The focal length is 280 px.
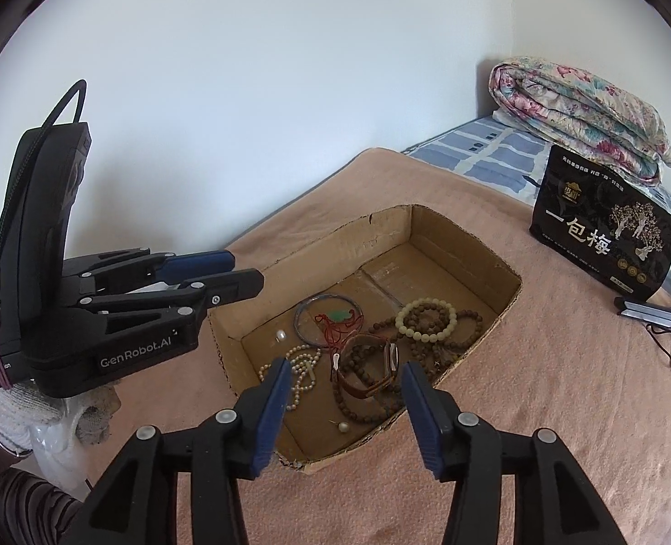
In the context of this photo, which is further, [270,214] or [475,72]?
[475,72]

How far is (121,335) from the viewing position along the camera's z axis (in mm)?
79

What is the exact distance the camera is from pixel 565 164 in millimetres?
254

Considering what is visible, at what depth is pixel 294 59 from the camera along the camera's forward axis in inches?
13.13

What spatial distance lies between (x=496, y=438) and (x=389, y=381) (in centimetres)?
16.2

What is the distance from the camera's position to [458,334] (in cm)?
25.1

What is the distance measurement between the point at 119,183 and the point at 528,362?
1.651 feet

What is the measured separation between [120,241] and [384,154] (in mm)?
483

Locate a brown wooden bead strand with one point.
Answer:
(427, 334)

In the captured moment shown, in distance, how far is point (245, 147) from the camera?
36.4 cm

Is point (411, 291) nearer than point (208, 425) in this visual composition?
No

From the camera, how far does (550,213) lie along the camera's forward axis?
299 mm

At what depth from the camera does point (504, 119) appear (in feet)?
2.52

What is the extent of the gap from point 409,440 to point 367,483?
5.1cm

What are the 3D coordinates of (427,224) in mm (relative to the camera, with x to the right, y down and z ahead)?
(108, -57, 314)

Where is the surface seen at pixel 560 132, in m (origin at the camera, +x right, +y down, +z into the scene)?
(0.758, -0.500, 0.636)

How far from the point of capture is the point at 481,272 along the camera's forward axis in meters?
0.27

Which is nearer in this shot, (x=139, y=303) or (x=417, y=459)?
(x=139, y=303)
